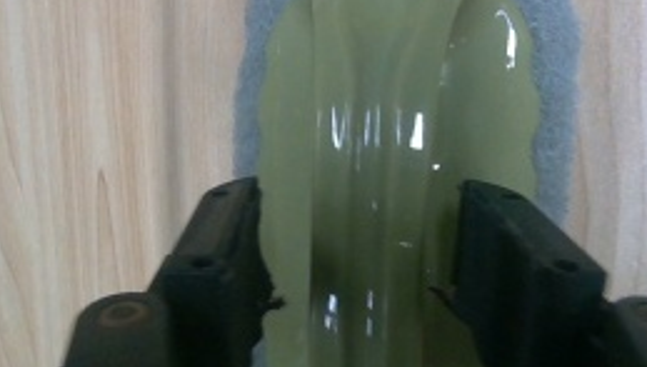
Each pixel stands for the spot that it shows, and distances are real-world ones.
From pixel <11, 68> to pixel <635, 198> it is 9 in.
The real-world distance between pixel <578, 38> and pixel <540, 235> is approximately 3 in.
The direct distance between pixel <643, 338> and pixel <143, 83> works out to 7 in.
Comparing pixel <143, 83> and pixel <578, 38>, the more distant object is pixel <143, 83>.
In this photo, of pixel <81, 93> and pixel <635, 198>, the one closer to the camera is pixel <635, 198>.
Of pixel <11, 68> and pixel <540, 235>, the one farther from the camera is pixel <11, 68>.
